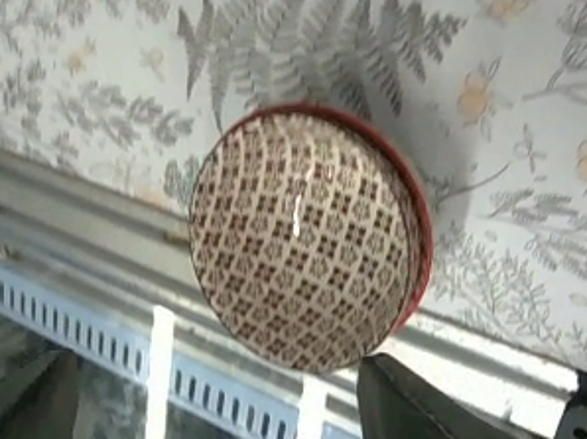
Prompt: How far is point [132, 87] from me, looking through this camera in inches? Digits only.
Response: 17.9

Prompt: At what distance from the camera does point [245, 209] appear in inches? Digits only.
Response: 13.9

Prompt: the depth at point [326, 87] in inches? Digits only.
Response: 15.7

